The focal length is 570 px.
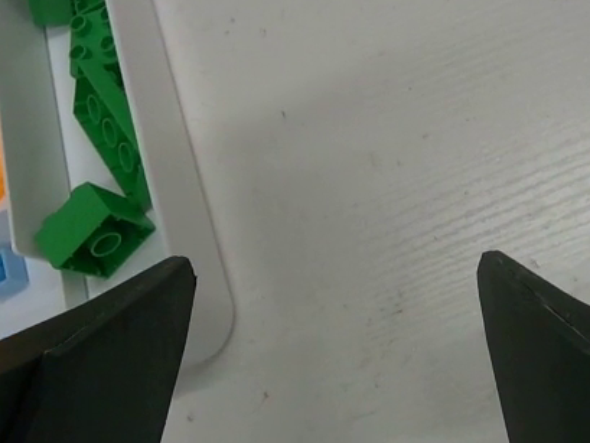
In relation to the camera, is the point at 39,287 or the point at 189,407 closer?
the point at 189,407

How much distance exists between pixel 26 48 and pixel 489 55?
0.219 metres

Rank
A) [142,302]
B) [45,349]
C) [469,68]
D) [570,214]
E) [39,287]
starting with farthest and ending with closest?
1. [39,287]
2. [469,68]
3. [570,214]
4. [142,302]
5. [45,349]

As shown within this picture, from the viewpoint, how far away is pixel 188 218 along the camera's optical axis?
0.748 feet

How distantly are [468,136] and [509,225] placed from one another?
39 mm

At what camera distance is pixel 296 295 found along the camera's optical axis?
0.751ft

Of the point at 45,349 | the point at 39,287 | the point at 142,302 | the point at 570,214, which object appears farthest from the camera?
the point at 39,287

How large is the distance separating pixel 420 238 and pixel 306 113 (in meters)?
0.075

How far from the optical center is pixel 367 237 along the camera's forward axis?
0.224 m

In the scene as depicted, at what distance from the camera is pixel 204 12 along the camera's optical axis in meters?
0.278

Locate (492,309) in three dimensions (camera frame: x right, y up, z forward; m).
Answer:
(0.047, -0.021, 0.132)

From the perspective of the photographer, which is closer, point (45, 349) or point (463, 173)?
point (45, 349)

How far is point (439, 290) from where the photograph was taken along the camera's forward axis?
21.0cm

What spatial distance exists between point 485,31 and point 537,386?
16.9cm

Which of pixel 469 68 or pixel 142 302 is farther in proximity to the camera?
pixel 469 68

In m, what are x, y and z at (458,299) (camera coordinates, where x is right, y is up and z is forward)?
(0.060, -0.029, 0.207)

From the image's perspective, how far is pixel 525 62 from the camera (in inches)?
8.52

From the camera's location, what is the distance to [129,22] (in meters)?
0.250

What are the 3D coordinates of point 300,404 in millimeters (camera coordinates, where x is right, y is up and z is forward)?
(3, -69, 219)

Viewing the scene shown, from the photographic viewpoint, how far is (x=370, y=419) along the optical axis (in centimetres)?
20.9

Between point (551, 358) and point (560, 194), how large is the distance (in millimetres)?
126

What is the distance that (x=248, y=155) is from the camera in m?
0.251

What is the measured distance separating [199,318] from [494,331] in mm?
115
